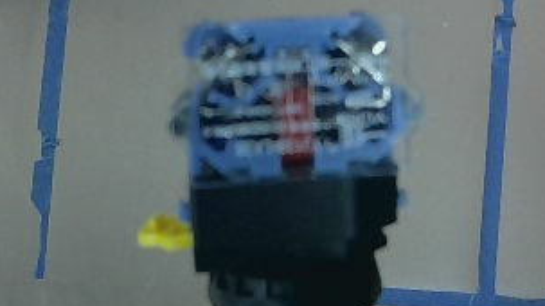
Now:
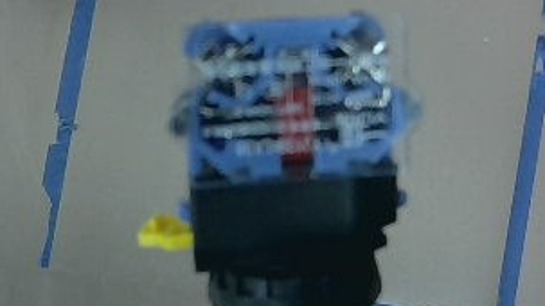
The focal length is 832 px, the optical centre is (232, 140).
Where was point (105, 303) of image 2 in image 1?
out of view
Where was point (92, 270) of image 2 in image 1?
[86, 278]
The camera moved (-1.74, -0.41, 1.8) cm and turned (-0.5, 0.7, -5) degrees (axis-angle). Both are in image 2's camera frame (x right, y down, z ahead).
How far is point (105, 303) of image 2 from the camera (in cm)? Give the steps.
Same point in image 1: out of view, so can't triangulate
Depth: about 40.9 cm
